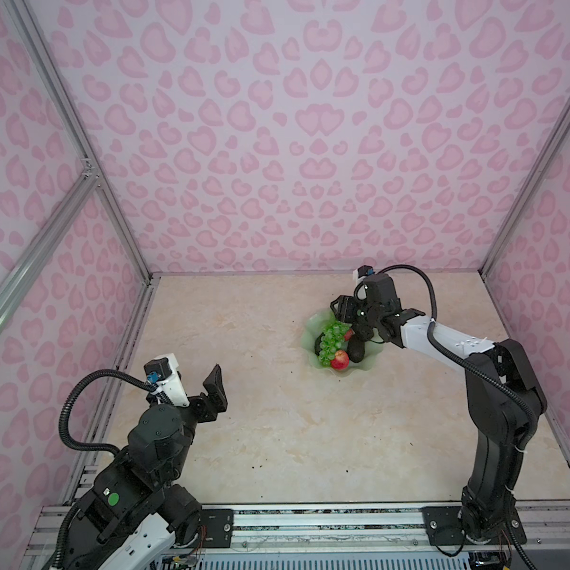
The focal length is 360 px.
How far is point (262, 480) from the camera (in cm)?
81.4
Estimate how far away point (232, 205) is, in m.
1.068
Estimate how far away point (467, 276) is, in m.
1.237
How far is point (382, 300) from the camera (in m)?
0.759
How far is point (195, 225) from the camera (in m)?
1.122
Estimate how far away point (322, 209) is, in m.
1.084
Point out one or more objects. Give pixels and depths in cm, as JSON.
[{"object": "dark avocado", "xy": [356, 349], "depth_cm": 96.8}, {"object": "red apple", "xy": [341, 360], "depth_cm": 96.1}]
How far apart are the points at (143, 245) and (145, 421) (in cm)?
83.2
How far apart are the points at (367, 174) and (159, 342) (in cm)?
77.7
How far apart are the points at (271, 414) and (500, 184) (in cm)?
90.4
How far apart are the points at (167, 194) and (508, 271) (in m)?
1.092
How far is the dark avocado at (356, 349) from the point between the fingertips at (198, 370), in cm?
44.5
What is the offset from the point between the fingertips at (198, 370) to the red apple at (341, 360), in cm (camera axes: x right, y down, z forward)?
31.2, 2.3, 26.5
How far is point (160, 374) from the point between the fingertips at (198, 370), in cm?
14.2
